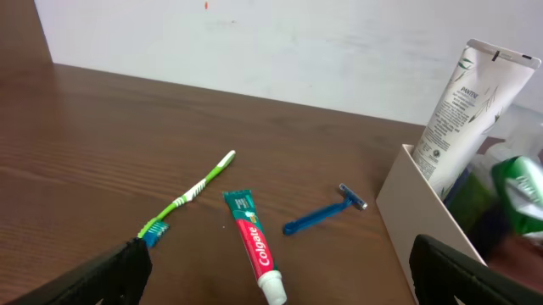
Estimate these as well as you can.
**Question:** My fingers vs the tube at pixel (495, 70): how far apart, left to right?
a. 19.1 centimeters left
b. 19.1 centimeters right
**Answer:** b

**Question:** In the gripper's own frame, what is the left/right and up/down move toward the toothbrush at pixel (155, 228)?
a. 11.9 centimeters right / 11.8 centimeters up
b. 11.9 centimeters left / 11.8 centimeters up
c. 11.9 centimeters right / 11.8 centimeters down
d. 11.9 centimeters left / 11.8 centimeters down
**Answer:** d

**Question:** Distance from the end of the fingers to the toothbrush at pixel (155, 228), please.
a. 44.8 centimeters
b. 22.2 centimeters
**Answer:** b

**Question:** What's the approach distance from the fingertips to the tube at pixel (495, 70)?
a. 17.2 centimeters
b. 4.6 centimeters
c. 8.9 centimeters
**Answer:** a

